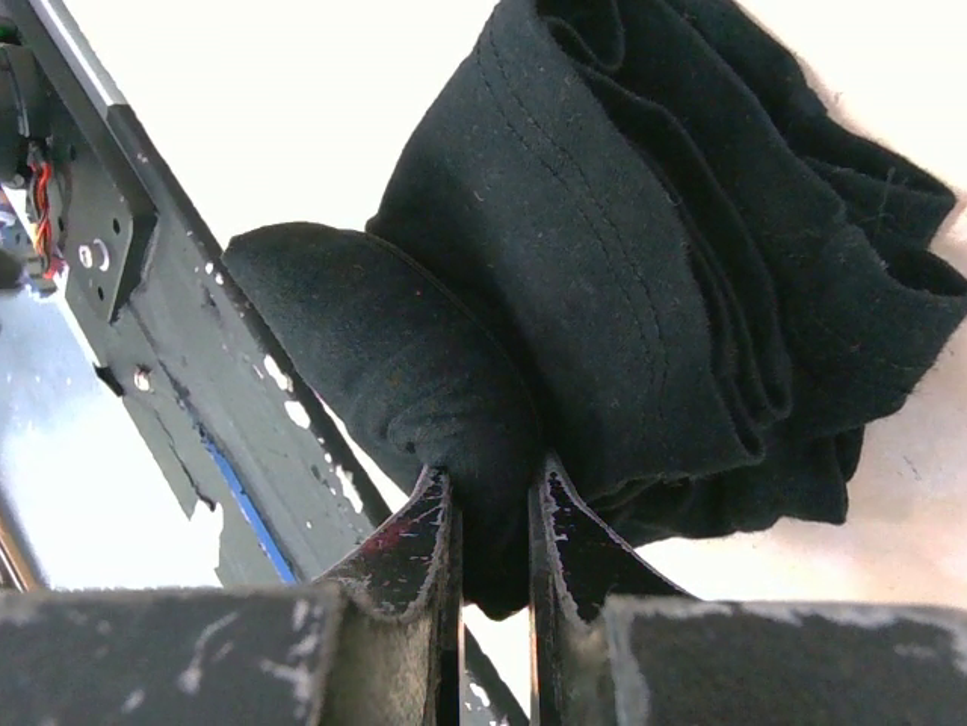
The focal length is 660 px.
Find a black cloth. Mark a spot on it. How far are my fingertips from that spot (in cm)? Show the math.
Where the fingertips would meet: pixel (505, 457), depth ≈ 14.9 cm
Black cloth: pixel (667, 235), depth ≈ 10.1 cm
Forward = object depth - fingertip depth = 10.1 - 14.9 = -4.8 cm
Right of the fingertips ≈ 2.6 cm
Down from the fingertips ≈ -4.1 cm
Straight-line distance = √(forward² + right² + down²) = √((-4.8)² + 2.6² + (-4.1)²) = 6.8 cm
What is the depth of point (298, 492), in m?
0.23
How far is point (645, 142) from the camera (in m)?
0.10
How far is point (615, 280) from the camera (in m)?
0.11
